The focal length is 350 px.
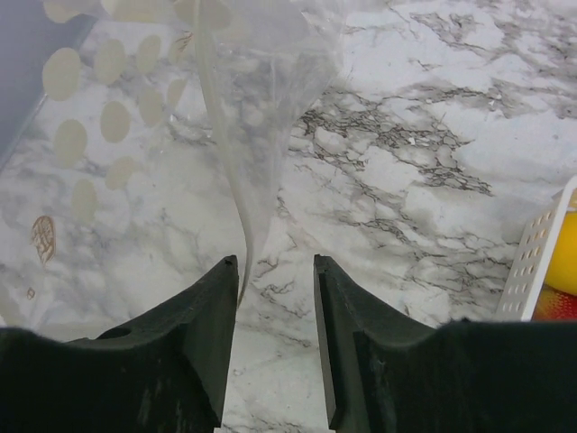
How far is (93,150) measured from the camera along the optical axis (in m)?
0.438

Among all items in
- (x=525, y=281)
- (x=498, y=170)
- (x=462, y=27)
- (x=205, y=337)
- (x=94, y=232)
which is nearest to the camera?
(x=205, y=337)

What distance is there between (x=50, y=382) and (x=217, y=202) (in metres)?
0.356

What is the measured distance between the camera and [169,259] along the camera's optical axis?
1.257 feet

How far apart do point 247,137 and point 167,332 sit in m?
0.345

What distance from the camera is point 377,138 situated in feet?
1.201

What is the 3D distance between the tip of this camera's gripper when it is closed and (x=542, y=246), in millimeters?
211

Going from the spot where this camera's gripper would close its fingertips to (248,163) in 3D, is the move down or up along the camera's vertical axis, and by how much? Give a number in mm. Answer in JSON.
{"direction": "up", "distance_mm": 80}

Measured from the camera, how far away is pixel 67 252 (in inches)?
16.24

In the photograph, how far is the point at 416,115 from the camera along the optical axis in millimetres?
363

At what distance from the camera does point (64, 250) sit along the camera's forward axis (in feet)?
1.358

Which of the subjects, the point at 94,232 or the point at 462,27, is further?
the point at 94,232

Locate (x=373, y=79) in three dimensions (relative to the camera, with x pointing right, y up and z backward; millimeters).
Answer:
(89, 151, -382)

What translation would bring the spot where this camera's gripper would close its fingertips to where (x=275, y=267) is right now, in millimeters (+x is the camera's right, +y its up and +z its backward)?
(-10, -29, -208)

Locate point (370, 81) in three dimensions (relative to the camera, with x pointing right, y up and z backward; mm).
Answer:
(87, 149, -382)

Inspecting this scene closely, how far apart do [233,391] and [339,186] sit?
227mm

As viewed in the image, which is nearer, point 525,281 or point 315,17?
point 525,281

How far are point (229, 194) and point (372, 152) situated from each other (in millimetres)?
159

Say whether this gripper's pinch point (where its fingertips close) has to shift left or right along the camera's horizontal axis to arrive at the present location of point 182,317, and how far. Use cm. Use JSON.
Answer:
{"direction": "left", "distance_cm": 2.0}

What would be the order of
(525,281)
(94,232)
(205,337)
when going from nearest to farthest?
1. (205,337)
2. (525,281)
3. (94,232)

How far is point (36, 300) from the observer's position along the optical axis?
0.406 meters

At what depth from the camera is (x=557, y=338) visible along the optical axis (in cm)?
3.3

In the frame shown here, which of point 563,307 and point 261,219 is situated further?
point 261,219

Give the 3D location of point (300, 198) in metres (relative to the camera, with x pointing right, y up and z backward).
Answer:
(0.010, 0.022, -0.368)

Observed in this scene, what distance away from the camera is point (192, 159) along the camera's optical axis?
0.405 metres

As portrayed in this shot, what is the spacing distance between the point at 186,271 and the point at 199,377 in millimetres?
306

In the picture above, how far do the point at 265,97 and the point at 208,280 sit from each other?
33.1 centimetres
